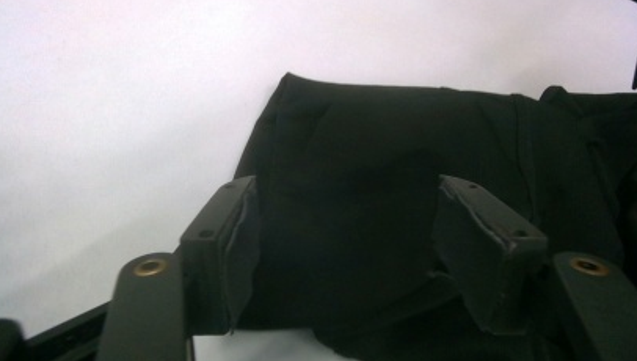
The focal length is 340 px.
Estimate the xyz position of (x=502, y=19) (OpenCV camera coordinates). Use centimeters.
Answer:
(17.3, -15.1, 32.0)

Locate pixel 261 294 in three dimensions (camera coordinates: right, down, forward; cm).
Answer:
(-2.0, 4.1, 12.1)

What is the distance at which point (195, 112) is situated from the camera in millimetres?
188

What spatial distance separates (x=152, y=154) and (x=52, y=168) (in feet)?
0.141

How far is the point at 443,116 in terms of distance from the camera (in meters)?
0.201

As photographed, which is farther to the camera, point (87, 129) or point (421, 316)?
point (87, 129)

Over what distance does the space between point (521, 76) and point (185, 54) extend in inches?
9.96

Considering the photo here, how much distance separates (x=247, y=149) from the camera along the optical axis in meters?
0.180

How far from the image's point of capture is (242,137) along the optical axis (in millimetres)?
185

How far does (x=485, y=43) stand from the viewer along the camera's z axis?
0.291m

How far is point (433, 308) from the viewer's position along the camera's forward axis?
5.04 inches

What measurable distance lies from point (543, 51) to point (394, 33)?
14.1 centimetres

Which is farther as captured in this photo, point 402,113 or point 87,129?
point 402,113

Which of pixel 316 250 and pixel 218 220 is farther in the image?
pixel 316 250

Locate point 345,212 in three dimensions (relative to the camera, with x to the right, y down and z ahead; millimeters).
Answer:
(13, 15, 158)

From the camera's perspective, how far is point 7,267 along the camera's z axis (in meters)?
0.128

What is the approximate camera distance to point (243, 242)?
7.9 centimetres

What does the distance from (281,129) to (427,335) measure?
0.119 meters

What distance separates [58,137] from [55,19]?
0.097m

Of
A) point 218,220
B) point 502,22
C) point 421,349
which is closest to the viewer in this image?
point 218,220

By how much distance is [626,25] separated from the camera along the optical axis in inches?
14.23

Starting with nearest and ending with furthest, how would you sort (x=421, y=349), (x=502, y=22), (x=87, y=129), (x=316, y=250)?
(x=421, y=349) → (x=316, y=250) → (x=87, y=129) → (x=502, y=22)

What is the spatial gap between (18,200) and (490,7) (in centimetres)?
39.1
